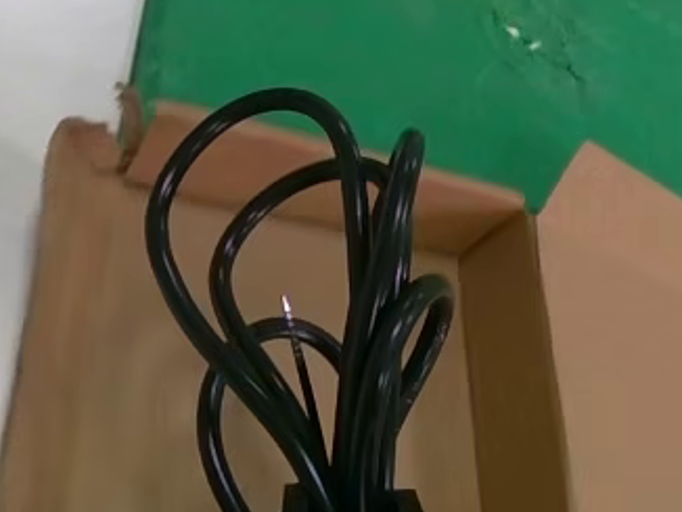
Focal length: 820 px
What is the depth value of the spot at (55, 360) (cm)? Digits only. 27.9
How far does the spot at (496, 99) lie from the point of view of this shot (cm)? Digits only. 47.5
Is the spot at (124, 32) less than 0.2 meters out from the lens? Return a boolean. false
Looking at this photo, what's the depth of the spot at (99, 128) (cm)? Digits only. 30.5
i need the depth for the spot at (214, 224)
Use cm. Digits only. 35.4
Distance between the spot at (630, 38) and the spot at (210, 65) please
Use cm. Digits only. 31.7
